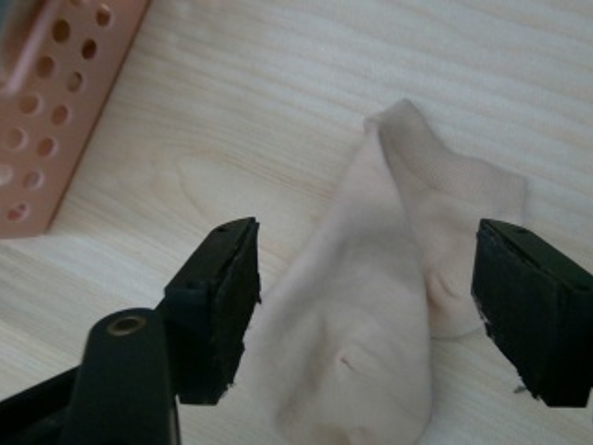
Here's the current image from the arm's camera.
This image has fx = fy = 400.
Question: whats closer to the camera point (x=556, y=258) or point (x=327, y=319)
Answer: point (x=556, y=258)

Question: is point (x=467, y=188) more distant from the lens than point (x=128, y=264)
Write 1 for yes and 0 for no.
Answer: 0

Question: Distance of the sock at pixel (x=375, y=369) from the lens? Round it. Write numbers in words.
Answer: seventeen centimetres

Question: Let me know the depth of point (x=423, y=295). Round it. Write numbers in words.
Answer: sixteen centimetres

Question: Say the depth of point (x=341, y=332). Round it. Write numbers in words.
Answer: seventeen centimetres

Question: How far does point (x=262, y=310) lie from the point of view of this shot? Round it. Write numbers in words.
Answer: eighteen centimetres

